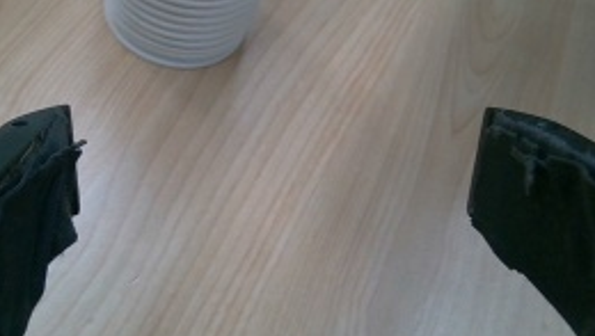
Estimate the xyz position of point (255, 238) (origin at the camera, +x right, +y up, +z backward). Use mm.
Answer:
(-18, -29, -205)

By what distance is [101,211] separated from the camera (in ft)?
0.61

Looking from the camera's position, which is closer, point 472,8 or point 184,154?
point 184,154

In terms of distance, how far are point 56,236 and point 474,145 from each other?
22.7cm

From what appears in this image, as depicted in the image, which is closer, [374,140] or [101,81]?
[101,81]

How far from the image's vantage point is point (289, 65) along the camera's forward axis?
248mm

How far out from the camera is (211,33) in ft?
0.69

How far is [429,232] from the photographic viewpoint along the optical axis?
0.771 feet

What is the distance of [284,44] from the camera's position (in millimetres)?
252

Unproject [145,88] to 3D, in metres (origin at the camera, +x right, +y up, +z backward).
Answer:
(-0.069, 0.036, -0.215)

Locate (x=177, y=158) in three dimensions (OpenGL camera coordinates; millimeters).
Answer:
(-51, 4, -207)

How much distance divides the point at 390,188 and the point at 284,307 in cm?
7.6

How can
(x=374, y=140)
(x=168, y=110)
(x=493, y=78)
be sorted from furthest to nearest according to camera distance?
(x=493, y=78) > (x=374, y=140) > (x=168, y=110)

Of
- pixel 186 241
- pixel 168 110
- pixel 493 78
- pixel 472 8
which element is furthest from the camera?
pixel 472 8

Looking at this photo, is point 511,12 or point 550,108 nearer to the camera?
point 550,108

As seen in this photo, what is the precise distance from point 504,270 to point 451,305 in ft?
0.11

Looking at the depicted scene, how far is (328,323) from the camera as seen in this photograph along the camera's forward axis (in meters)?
0.20

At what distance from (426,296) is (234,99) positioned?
0.388ft

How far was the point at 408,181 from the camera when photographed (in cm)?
24.3

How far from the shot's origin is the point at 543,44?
0.32 m

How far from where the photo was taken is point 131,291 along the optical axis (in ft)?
0.59

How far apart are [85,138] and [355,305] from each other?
0.424ft

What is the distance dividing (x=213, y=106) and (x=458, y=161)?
0.12 metres
